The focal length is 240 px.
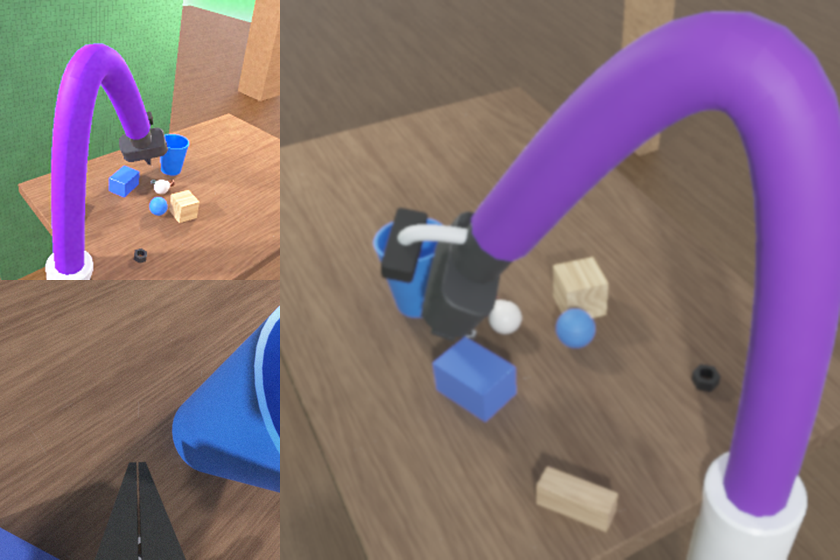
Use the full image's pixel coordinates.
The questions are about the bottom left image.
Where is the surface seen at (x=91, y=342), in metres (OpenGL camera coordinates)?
(-0.032, 0.052, -0.163)

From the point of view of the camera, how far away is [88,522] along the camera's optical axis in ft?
0.460

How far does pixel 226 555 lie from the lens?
0.159 metres

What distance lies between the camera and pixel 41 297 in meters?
0.160

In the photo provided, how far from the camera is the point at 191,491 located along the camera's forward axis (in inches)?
6.35

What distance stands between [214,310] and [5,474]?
0.191 meters

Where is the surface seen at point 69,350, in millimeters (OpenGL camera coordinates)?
(-45, 45, -158)

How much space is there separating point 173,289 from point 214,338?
50 mm

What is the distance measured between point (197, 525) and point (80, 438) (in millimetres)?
94

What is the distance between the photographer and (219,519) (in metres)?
0.163

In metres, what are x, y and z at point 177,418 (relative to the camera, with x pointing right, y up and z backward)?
(0.024, 0.001, -0.157)

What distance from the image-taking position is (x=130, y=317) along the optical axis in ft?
0.574

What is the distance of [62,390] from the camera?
5.95 inches

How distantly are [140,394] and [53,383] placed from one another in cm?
5.6

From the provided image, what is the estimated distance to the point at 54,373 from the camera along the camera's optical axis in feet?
0.498

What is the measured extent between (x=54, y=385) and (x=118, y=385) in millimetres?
40

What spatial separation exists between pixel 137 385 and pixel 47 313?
0.244 feet

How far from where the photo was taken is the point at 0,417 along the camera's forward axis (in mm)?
138
